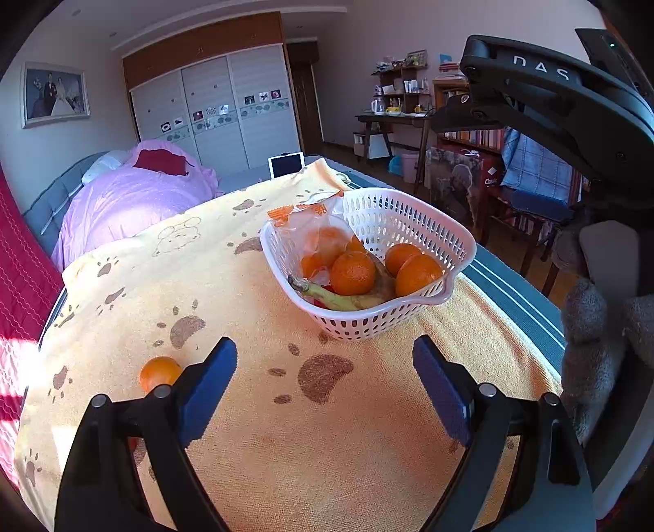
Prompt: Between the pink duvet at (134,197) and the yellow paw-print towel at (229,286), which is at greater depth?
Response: I think the pink duvet.

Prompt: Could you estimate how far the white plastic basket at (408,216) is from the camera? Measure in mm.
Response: Estimated at 263mm.

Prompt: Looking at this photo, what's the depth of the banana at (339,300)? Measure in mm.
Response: Around 177mm.

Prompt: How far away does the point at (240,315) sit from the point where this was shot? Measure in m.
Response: 0.247m.

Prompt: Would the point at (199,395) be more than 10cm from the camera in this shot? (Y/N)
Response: N

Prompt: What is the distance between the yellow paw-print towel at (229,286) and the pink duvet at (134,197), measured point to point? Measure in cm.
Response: roughly 99.9cm

